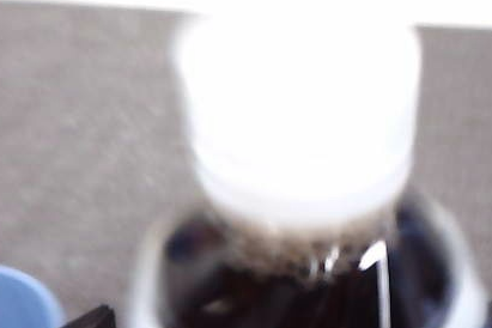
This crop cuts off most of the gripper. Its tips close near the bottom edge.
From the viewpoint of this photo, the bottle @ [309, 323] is 7.6 cm away.
